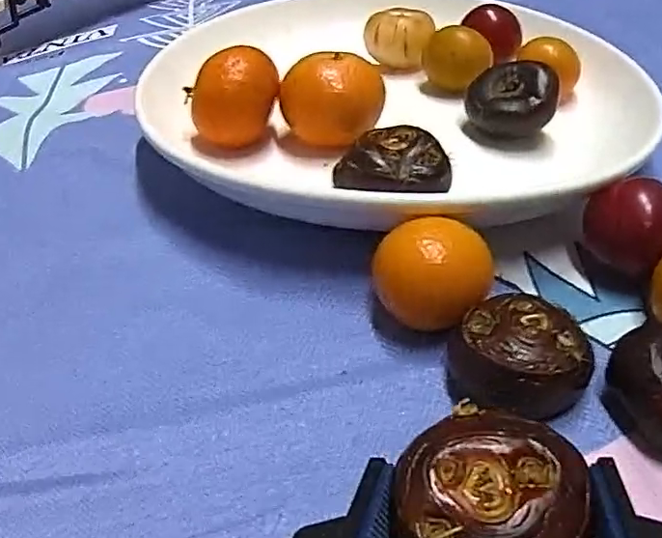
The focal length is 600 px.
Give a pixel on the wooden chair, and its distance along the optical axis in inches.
I can't see the wooden chair here.
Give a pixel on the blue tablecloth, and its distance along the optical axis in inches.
<13, 370>, 7 in
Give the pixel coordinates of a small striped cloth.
There isn't a small striped cloth in this view.
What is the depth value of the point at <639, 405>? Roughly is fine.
about 6 in
